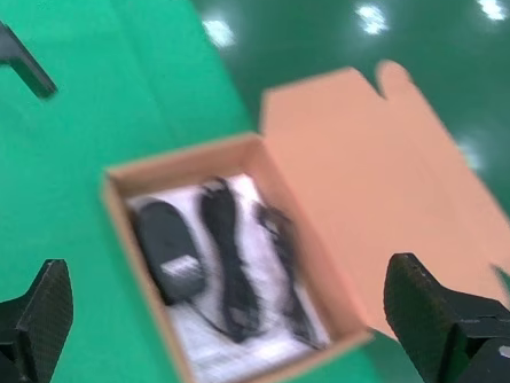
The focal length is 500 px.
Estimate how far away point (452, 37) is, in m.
0.718
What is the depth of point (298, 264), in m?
0.546
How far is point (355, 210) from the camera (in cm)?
52.8
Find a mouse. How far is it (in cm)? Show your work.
Location: (163, 233)
Edge pixels: (150, 201), (190, 300)
Span in the image = sqrt((190 - 150)^2 + (300 - 201)^2) = 107 px
Real span: about 11.1 cm
Distance = focal length * real span / span in the image = 500 * 11.1 / 107 = 51.9 cm
